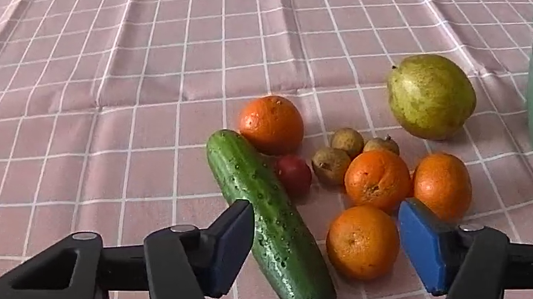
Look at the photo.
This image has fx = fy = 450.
[request] If a grasp were aimed at the exact centre of this view, on which side of the gripper would the pear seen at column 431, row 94 be, right or left?
[reply] Right
[request] To crop the cucumber out of this picture while leaving the pear in, which edge, right or left, should the crop come from?
[reply] Left
